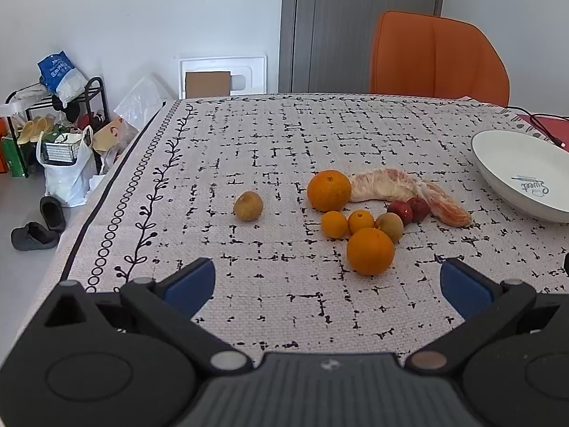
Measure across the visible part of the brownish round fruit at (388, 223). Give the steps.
Actual span ~ 2.7 cm
Endpoints: (379, 215), (402, 235)
Span in the image = sqrt((402 - 379)**2 + (235 - 215)**2) = 30 px
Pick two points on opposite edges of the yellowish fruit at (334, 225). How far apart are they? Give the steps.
Actual span ~ 2.4 cm
Endpoints: (334, 211), (334, 239)
Span in the image = 239 - 211 = 28 px
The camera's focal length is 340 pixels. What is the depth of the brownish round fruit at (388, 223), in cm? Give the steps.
Distance = focal length * actual span / span in the image = 340 * 2.7 / 30 = 30.6 cm
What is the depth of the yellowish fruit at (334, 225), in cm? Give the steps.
Distance = focal length * actual span / span in the image = 340 * 2.4 / 28 = 29.1 cm
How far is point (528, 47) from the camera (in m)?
1.114
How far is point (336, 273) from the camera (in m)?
0.266
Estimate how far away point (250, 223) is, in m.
0.306
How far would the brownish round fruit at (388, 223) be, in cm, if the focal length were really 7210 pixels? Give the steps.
Distance = focal length * actual span / span in the image = 7210 * 2.7 / 30 = 648.9 cm
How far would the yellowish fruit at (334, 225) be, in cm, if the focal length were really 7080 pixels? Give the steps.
Distance = focal length * actual span / span in the image = 7080 * 2.4 / 28 = 606.9 cm
